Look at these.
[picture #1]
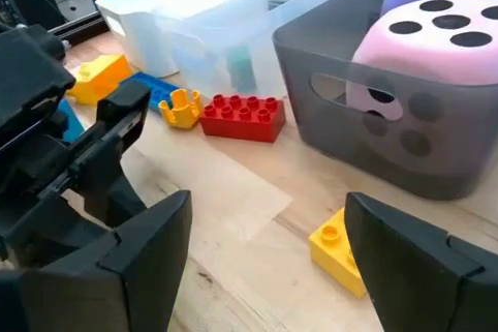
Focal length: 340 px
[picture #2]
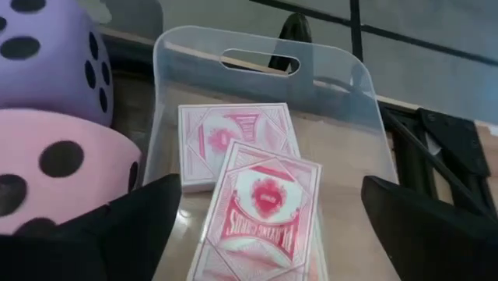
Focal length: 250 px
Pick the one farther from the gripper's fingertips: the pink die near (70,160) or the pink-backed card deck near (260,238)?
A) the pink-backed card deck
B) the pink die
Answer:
B
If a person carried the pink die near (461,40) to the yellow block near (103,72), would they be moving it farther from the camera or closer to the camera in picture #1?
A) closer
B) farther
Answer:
B
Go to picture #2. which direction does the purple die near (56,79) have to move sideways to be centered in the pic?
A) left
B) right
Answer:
B
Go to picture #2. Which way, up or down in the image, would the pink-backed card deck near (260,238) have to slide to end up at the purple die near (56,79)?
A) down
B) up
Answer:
B
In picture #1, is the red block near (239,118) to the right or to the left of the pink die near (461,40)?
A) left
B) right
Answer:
A
